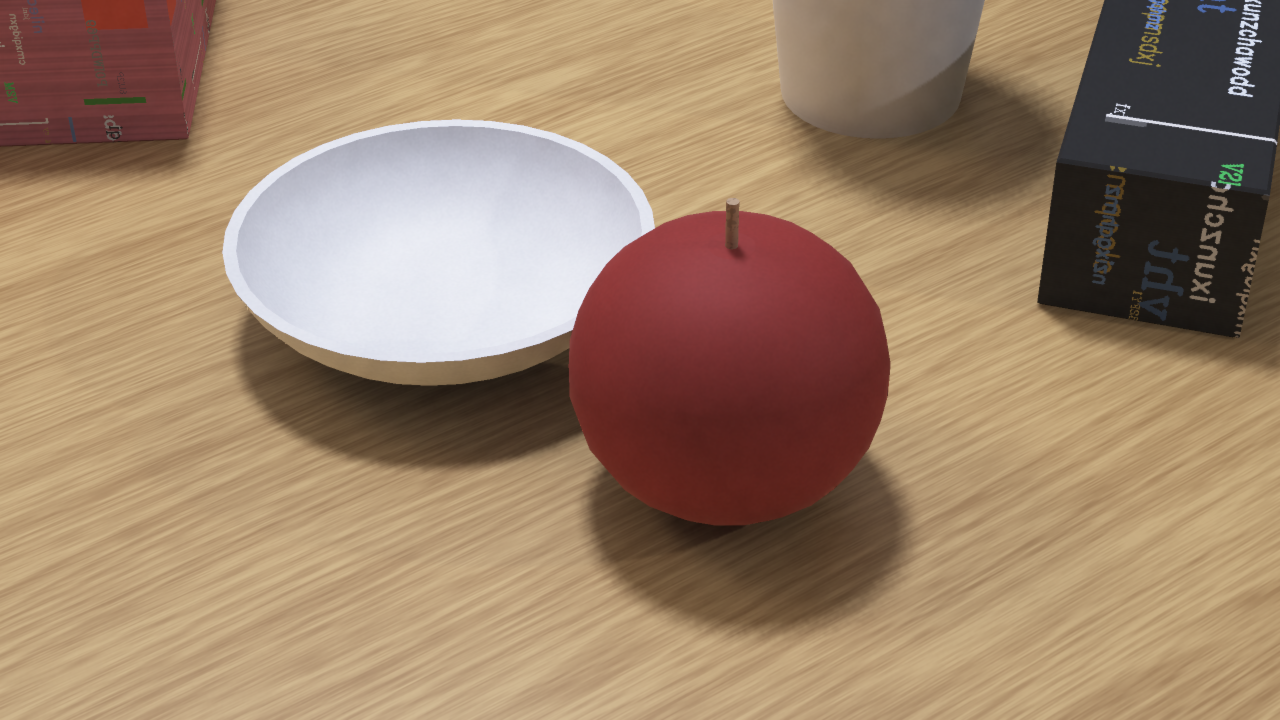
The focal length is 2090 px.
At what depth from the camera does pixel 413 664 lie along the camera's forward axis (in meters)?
0.396

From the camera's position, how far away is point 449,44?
587 millimetres

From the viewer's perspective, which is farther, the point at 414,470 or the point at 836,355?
the point at 414,470

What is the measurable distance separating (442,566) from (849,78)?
18.7cm

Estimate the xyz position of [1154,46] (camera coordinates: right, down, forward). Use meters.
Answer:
(0.124, -0.075, 0.502)

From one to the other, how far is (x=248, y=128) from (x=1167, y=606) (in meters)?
0.274

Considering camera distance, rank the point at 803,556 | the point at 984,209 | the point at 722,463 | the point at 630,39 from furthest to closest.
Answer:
1. the point at 630,39
2. the point at 984,209
3. the point at 803,556
4. the point at 722,463

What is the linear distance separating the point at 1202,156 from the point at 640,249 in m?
0.138

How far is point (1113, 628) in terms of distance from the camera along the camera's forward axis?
403 millimetres

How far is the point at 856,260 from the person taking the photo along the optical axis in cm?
50.1

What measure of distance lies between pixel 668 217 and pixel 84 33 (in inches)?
6.08

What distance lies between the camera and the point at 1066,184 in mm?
465

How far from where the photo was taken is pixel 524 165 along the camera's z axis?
507 mm

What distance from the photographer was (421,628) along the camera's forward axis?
1.324ft

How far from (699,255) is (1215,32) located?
0.178m

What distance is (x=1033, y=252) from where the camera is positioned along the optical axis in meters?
0.504

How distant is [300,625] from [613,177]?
0.463 feet

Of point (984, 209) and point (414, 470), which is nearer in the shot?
point (414, 470)

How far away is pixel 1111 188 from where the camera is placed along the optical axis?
462 millimetres

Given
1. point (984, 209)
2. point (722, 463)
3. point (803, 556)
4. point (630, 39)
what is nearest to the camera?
point (722, 463)

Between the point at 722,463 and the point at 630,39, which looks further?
the point at 630,39

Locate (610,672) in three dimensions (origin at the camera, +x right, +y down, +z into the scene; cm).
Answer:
(-0.6, 5.9, 39.4)

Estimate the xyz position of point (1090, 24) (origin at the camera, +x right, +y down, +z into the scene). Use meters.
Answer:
(0.128, -0.095, 0.594)
